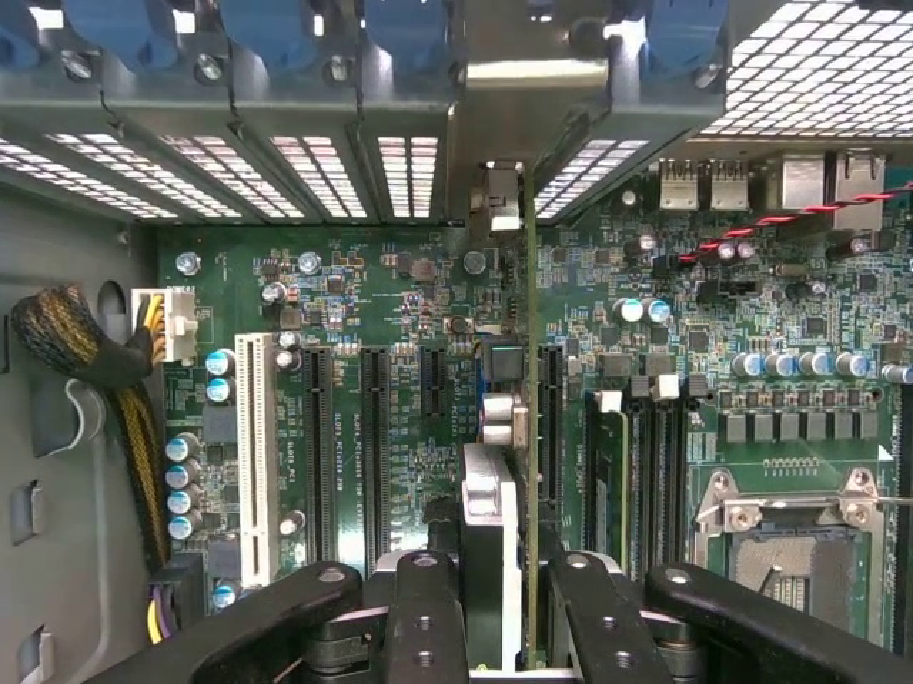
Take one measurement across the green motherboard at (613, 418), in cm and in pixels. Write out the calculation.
Real span ≈ 27.5 cm
Endpoints: (166, 407), (900, 426)
Span in the image = √((900 - 166)² + (426 - 407)²) = 734 px
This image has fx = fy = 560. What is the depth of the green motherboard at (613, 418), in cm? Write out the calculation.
Depth = focal length · real span / span in the image = 560 · 27.5 / 734 = 21.0 cm
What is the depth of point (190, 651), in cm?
7.8
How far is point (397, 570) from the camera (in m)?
0.105
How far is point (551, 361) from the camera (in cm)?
20.1
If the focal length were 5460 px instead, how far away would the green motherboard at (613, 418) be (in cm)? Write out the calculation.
Depth = focal length · real span / span in the image = 5460 · 27.5 / 734 = 204.6 cm
